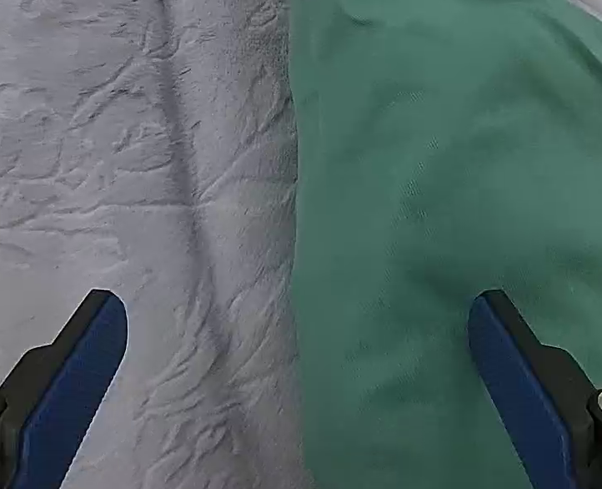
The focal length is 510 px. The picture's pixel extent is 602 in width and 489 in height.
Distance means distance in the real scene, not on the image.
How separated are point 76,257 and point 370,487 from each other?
105 millimetres

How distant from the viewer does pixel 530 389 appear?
8.4 centimetres

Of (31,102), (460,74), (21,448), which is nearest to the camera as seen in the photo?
(21,448)

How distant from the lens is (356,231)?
126mm

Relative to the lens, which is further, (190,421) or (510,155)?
(190,421)

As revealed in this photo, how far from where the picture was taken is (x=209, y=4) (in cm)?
17.2

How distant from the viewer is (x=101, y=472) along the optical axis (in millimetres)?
134

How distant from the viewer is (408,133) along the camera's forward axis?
0.407ft

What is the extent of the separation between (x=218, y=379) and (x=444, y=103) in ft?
0.326

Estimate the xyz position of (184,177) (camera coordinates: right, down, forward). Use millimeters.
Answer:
(-37, -21, 159)

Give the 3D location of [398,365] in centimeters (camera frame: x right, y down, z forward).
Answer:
(2.2, 2.8, 11.4)

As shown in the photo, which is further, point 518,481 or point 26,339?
point 26,339

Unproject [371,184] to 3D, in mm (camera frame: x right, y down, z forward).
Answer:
(18, -15, 126)

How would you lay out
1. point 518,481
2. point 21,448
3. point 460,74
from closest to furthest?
point 21,448, point 518,481, point 460,74

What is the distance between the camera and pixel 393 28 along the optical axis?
0.433ft

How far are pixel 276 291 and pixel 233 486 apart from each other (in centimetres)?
6.0

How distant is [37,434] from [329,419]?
0.072 metres

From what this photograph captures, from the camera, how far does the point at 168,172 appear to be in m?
0.158

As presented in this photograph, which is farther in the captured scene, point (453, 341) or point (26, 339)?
point (26, 339)

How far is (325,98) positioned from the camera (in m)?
0.141

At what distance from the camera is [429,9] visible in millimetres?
132

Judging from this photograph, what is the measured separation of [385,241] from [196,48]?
100 millimetres

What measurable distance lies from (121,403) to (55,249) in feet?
0.166
